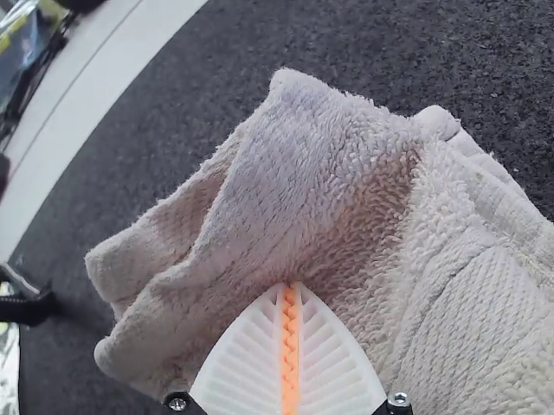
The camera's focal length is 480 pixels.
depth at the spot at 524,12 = 0.125 m.
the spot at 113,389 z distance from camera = 0.187 m.
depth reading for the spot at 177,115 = 0.240 m.
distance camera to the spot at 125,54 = 0.391 m.
